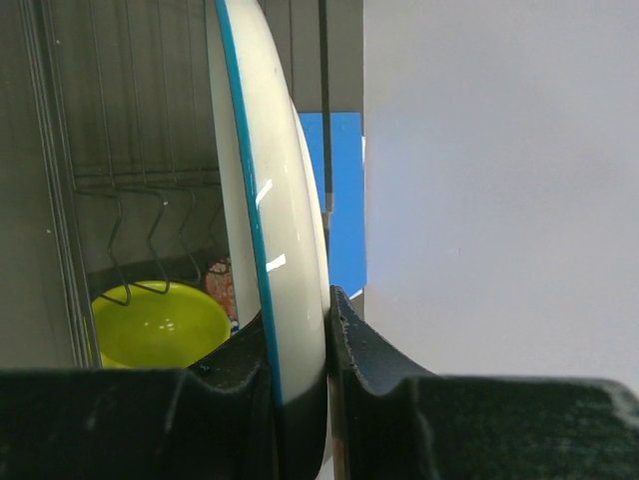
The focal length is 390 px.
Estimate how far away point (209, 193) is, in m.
0.437
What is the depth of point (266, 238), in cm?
8.6
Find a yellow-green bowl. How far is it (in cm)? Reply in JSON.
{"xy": [176, 327], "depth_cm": 35.4}
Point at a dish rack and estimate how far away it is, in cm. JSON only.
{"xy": [121, 67], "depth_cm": 34.4}
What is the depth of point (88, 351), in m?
0.348
